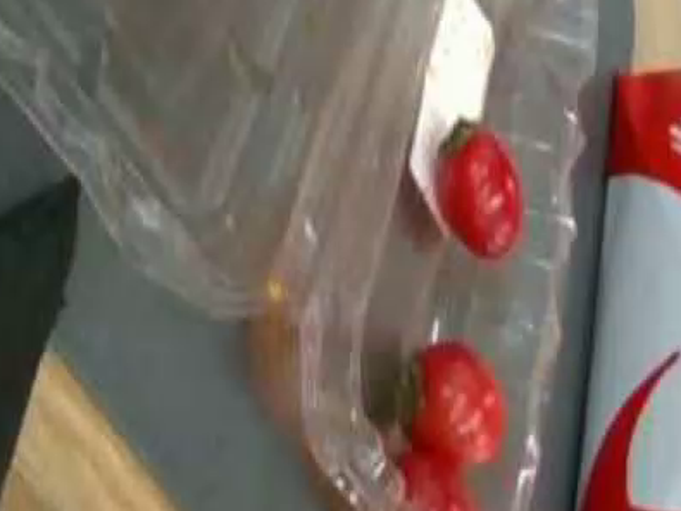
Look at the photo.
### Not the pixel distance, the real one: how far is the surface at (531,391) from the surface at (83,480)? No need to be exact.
Just about 13 centimeters.

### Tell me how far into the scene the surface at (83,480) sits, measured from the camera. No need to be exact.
I'd say 13 centimeters.

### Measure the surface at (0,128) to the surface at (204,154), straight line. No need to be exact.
Roughly 4 centimeters.

